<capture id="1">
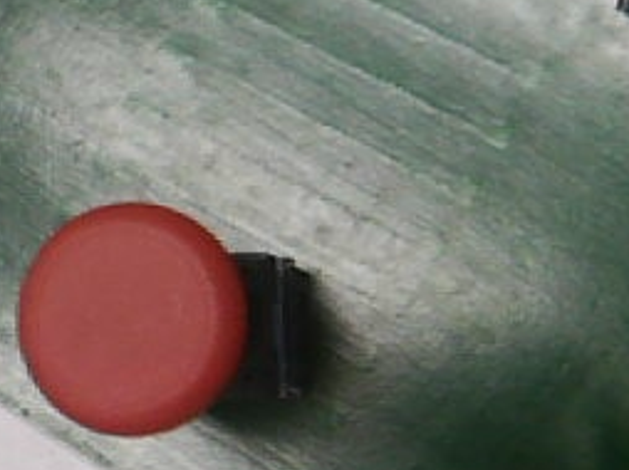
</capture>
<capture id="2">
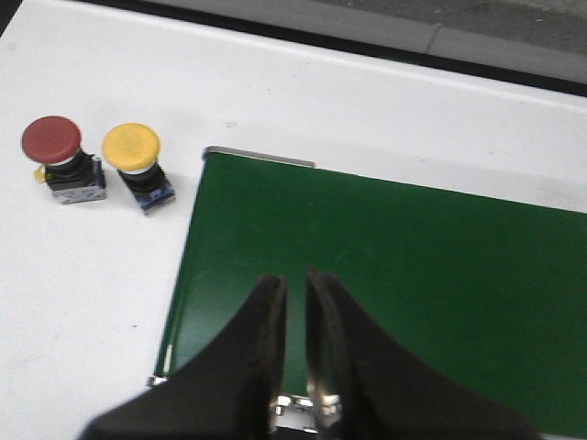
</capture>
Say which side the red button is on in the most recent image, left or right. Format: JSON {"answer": "left"}
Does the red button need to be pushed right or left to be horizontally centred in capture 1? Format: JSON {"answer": "right"}
